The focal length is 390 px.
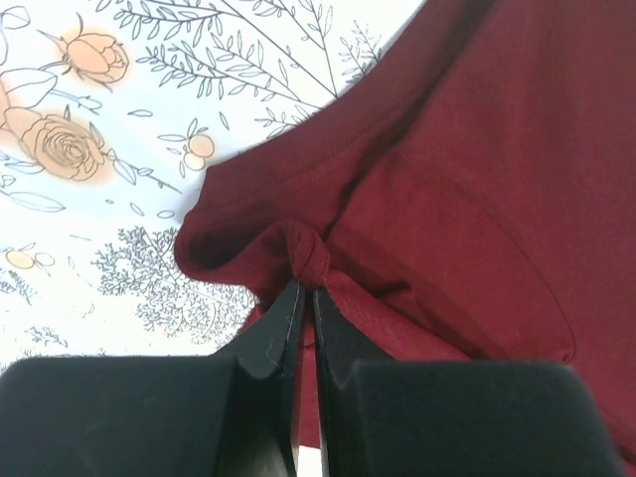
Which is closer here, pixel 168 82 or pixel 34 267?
pixel 168 82

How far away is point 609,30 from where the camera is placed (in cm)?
13.7

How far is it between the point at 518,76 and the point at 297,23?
0.275 ft

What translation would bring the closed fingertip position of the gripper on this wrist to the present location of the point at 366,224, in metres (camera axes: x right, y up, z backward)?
(0.027, 0.026, -0.029)

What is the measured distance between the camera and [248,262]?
16.9cm

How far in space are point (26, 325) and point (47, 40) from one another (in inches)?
5.95

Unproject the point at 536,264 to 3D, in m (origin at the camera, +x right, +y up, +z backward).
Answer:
(0.118, -0.012, -0.202)

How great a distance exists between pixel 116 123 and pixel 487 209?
16.0 cm

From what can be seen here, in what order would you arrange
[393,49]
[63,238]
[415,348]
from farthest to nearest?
[415,348], [63,238], [393,49]

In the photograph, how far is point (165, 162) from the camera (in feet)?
0.511

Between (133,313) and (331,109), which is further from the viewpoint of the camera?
(133,313)

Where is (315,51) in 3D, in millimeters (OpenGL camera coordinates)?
(2, 66, -135)

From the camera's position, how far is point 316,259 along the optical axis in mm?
150

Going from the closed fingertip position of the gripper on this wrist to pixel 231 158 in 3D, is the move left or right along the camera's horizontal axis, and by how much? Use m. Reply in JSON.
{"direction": "left", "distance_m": 0.030}

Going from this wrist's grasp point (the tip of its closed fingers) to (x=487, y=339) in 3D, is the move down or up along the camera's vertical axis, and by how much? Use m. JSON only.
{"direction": "down", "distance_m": 0.041}

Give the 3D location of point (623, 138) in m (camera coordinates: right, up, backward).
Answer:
(0.133, 0.044, -0.163)

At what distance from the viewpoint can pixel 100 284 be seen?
7.58 inches

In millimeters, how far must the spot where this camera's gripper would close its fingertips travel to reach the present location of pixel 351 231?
43

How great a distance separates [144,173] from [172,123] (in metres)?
0.026

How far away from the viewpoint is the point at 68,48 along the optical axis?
0.128 metres

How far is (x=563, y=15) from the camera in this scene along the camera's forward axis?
0.437 ft

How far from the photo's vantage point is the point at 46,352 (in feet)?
0.723

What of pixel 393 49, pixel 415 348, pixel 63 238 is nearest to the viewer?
pixel 393 49

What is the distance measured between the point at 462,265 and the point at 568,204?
0.056 meters

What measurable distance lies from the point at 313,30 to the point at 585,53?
0.329 ft

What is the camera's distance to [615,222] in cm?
19.0

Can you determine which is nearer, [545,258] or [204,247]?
[204,247]
